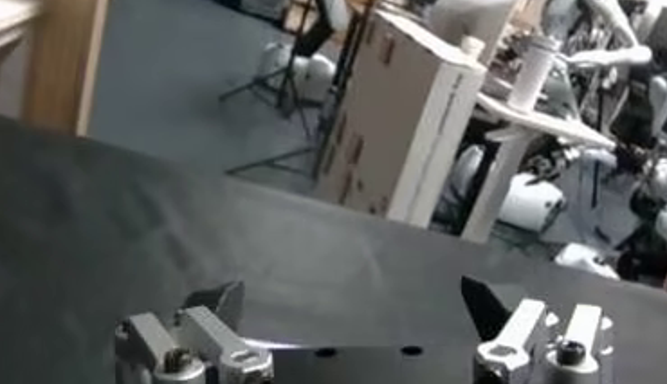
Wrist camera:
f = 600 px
**Question:** What's the depth to point [22, 366]?
(1) 1.0 ft (2) 2.4 ft (3) 1.6 ft
**Answer:** 1

**Question:** camera to point [338, 213] distance pls
(1) 5.9 ft (2) 2.0 ft (3) 10.1 ft (4) 3.4 ft
**Answer:** 2

**Question:** Tell me if point [381, 67] is nearer to the camera than 3 ft.
(1) Yes (2) No
**Answer:** 2

**Question:** Looking at this photo, what's the depth of point [664, 280]?
(1) 12.6 ft (2) 7.1 ft
**Answer:** 2

**Question:** What is the direct line distance between point [406, 89] and point [606, 267]?
(1) 2.8 ft (2) 4.0 ft
**Answer:** 2

**Question:** Find the distance between point [462, 327] and the camera.
(1) 3.5 ft (2) 1.6 ft (3) 1.1 ft (4) 2.4 ft
**Answer:** 2

